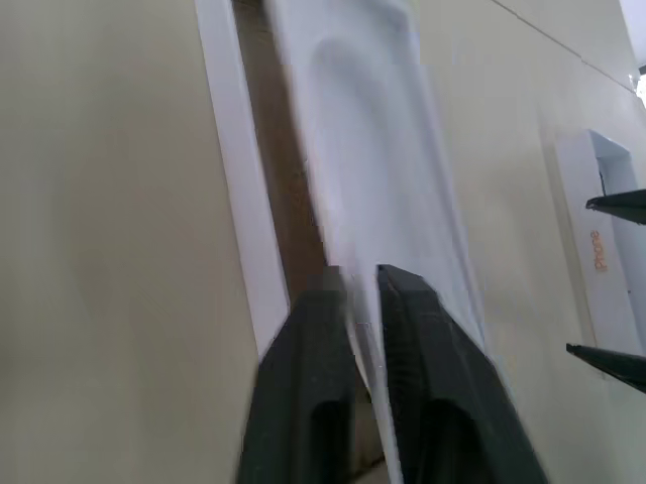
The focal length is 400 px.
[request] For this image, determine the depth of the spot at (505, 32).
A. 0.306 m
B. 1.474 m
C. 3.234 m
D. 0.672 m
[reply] A.
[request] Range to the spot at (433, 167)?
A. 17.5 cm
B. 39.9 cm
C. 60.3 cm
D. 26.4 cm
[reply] A.
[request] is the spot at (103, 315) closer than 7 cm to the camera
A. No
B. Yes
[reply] A.
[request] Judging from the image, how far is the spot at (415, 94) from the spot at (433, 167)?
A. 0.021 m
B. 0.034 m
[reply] B.
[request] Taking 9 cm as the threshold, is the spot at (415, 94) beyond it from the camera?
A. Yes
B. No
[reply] A.
